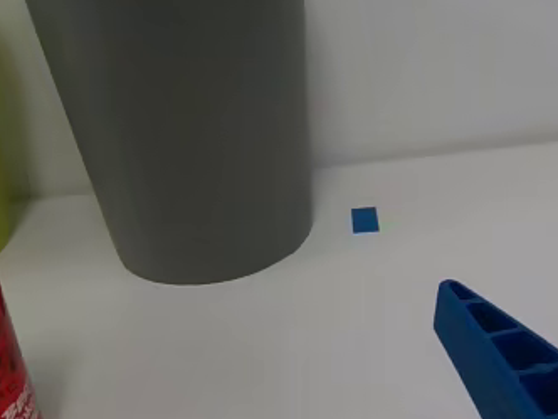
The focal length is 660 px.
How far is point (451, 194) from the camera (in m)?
0.514
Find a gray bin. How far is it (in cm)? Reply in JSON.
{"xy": [184, 90], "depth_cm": 40.4}
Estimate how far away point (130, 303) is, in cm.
45.0
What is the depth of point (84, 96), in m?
0.424
